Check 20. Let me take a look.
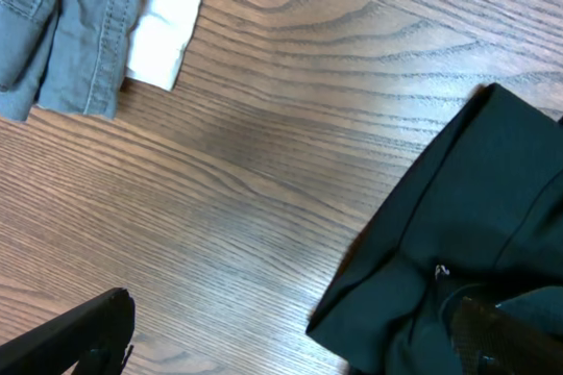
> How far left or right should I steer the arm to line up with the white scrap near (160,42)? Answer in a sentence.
The sideways correction needed to align the end effector with the white scrap near (160,42) is 8.1 cm left.
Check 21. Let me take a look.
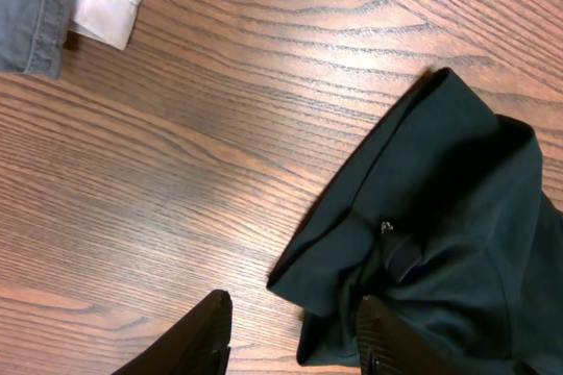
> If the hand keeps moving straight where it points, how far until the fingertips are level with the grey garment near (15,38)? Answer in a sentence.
In the gripper's forward direction, the gap from the tips to the grey garment near (15,38) measures 10.0 cm.
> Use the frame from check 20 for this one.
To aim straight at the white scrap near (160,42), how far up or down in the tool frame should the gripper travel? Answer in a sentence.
In tool coordinates, the vertical delta from the gripper's pointing axis to the white scrap near (160,42) is 6.2 cm up.
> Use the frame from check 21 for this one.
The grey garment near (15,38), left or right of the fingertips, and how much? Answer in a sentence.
Seen from the wrist camera, the grey garment near (15,38) is offset from the fingertips by 13.1 cm left.
